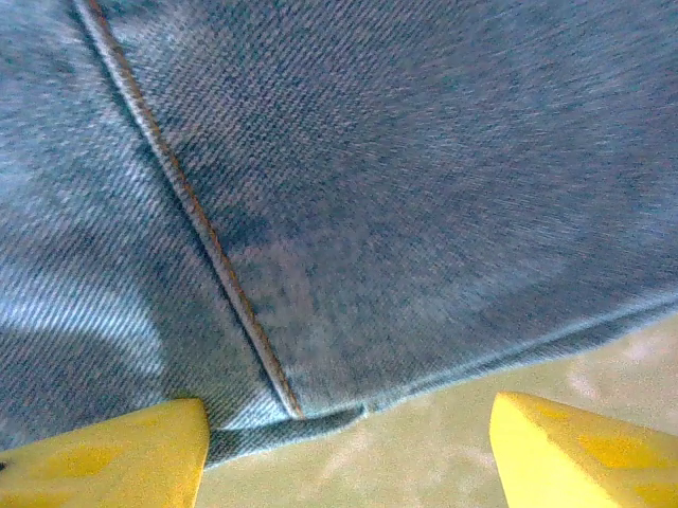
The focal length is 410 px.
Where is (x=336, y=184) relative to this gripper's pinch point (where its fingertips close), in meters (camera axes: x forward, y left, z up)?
(0.002, 0.003, 0.052)

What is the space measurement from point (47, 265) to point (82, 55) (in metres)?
0.04

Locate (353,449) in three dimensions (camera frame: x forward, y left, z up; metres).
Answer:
(0.141, -0.004, -0.067)

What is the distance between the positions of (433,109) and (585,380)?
11.9cm

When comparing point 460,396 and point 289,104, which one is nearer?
point 289,104

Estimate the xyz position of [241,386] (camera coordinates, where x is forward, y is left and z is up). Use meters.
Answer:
(0.097, 0.024, -0.031)

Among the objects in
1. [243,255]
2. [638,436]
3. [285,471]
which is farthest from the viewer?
[285,471]

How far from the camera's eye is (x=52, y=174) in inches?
3.18

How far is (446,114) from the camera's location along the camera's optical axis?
0.10 metres

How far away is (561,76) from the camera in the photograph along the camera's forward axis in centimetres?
10.4

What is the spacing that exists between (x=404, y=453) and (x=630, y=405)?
91 mm

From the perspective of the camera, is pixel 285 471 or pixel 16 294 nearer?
pixel 16 294

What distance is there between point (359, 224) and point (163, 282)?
1.79 inches

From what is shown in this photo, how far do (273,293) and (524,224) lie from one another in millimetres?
67

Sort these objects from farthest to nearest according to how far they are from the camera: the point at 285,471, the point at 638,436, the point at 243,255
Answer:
the point at 285,471 → the point at 243,255 → the point at 638,436

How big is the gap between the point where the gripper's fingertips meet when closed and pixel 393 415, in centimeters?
5.4

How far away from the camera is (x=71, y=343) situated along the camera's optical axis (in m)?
0.09

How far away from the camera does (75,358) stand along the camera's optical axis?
8.7 centimetres

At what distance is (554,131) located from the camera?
106 millimetres

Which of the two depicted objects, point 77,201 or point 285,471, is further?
point 285,471

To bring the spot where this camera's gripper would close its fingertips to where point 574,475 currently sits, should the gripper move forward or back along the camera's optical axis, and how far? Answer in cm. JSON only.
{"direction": "back", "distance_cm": 3.1}

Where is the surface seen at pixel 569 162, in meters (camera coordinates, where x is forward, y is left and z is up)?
(0.108, -0.060, 0.024)

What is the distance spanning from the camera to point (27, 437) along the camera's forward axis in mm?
88

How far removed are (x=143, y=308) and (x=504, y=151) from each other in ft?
0.31

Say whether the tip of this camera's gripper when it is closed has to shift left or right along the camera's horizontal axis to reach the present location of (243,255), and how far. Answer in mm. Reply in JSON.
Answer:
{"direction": "left", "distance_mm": 24}

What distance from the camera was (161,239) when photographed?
87 mm

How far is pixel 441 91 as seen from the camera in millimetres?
97
